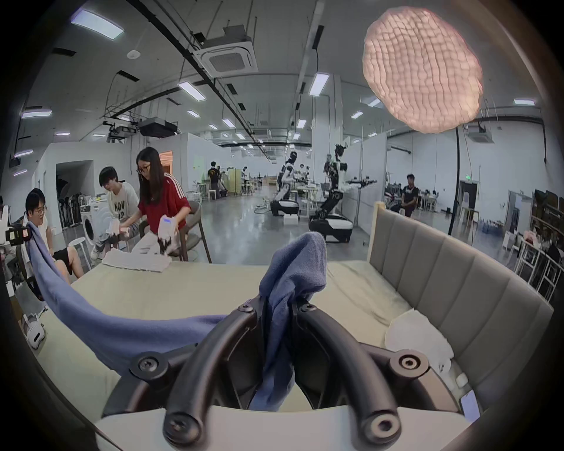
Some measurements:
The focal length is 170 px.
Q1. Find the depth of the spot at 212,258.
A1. 2.02 m.

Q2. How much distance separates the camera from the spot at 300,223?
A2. 3.45 m.

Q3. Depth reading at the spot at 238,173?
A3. 6.59 m.

